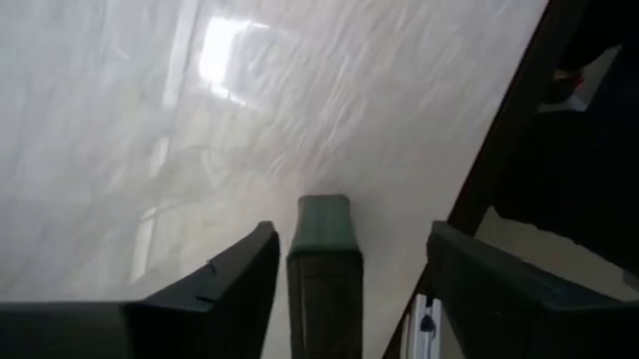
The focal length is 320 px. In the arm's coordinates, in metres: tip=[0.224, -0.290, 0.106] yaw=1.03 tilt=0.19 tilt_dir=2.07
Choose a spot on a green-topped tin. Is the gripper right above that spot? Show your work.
Green-topped tin: at (324, 264)
Going straight down, the gripper lands at: (319, 174)
Error right in the image ≈ -0.008 m
Error up in the image ≈ -0.019 m
Image right, in the arm's axes = (cos(yaw), sin(yaw)) = (cos(1.03), sin(1.03)) = (0.515, 0.857)
Image up, in the arm's axes = (-sin(yaw), cos(yaw)) = (-0.857, 0.515)
Move = error right × image right + error up × image up = -0.008 × (0.515, 0.857) + (-0.019) × (-0.857, 0.515) = (0.012, -0.017) m
Goal = tip + move = (0.224, -0.290) + (0.012, -0.017) = (0.236, -0.307) m
Distance to move = √(0.012² + (-0.017)²) = 0.021 m
Lined up (within 0.02 m)? 0.021 ≥ 0.02, so no
